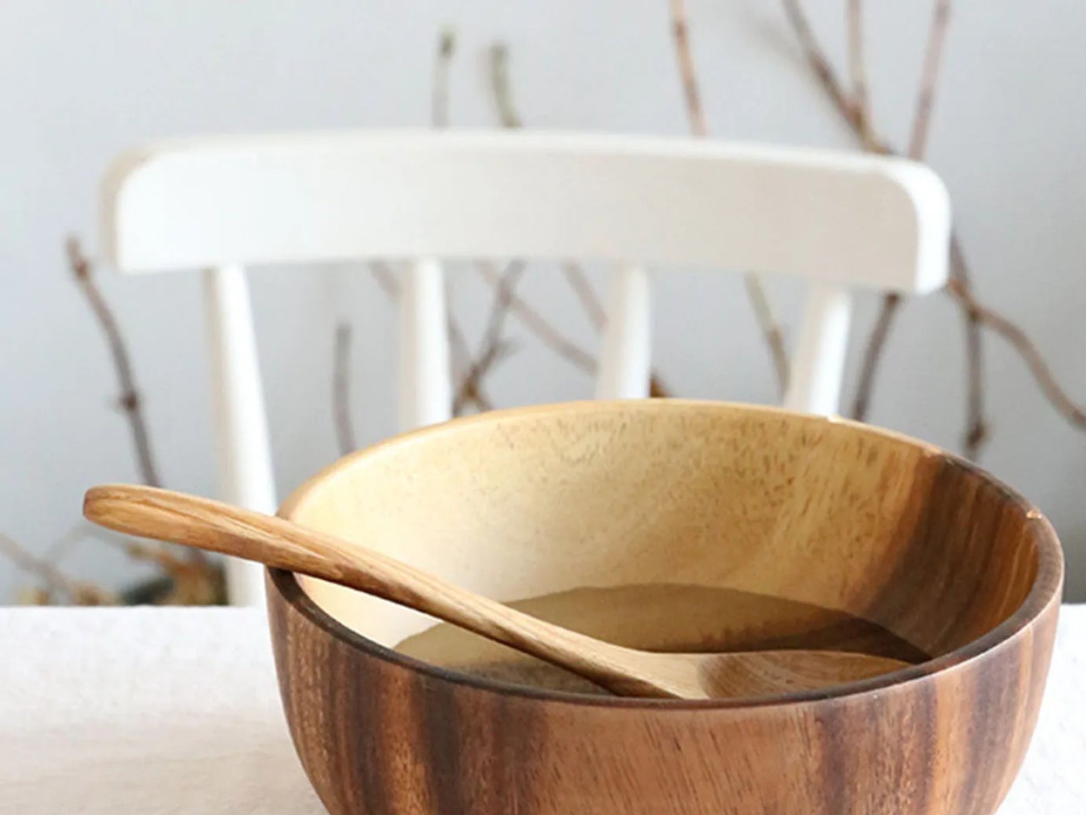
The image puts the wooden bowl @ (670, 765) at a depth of 55 centimeters.
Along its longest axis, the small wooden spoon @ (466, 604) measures 21 centimeters.
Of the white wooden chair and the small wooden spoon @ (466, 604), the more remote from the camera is the white wooden chair.
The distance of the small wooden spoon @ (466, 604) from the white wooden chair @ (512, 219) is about 39 centimeters.
